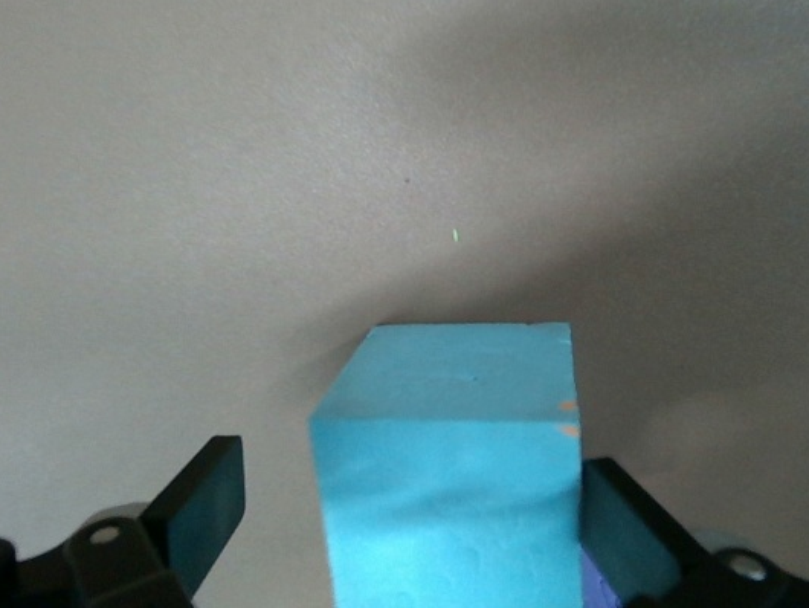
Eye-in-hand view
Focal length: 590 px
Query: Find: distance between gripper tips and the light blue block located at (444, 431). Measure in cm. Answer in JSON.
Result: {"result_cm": 4.1}
